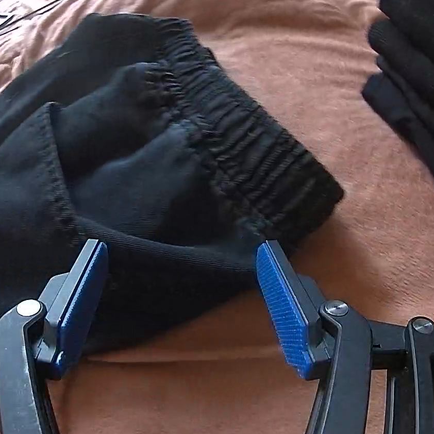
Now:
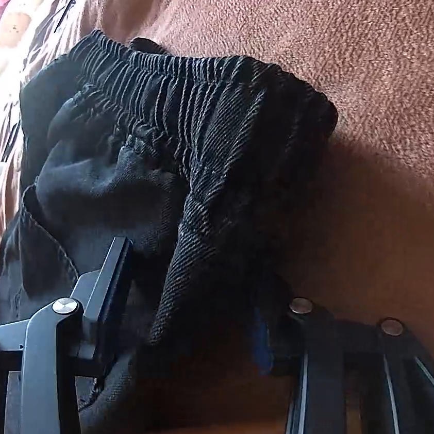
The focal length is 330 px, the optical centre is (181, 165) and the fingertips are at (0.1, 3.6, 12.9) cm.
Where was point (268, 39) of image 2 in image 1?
[311, 126]
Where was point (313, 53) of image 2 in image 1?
[335, 154]
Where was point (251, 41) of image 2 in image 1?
[299, 118]
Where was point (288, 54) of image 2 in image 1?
[320, 144]
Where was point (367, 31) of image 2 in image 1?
[369, 162]
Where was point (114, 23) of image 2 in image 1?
[184, 13]
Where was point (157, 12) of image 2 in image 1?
[222, 35]
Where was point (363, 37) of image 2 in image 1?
[365, 164]
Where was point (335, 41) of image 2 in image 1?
[350, 155]
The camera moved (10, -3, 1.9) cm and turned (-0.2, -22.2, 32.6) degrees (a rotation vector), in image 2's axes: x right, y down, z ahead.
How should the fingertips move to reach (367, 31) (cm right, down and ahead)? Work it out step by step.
In image 1: (369, 162)
Lens distortion: too large to triangulate
Depth ≈ 11.5 cm
Right of the camera ≈ 7.9 cm
Down from the camera ≈ -5.7 cm
Offset = (right, down, depth) - fingertips = (7.9, -5.7, 11.5) - (0.1, 3.6, 12.9) = (7.8, -9.3, -1.4) cm
Between the fingers? no
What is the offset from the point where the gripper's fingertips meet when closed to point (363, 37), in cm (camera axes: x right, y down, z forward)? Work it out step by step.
In image 1: (365, 164)
Lens distortion: too large to triangulate
Depth ≈ 11.6 cm
Right of the camera ≈ 7.7 cm
Down from the camera ≈ -5.4 cm
Offset = (right, down, depth) - fingertips = (7.7, -5.4, 11.6) - (0.1, 3.6, 12.9) = (7.6, -9.0, -1.3) cm
Between the fingers? no
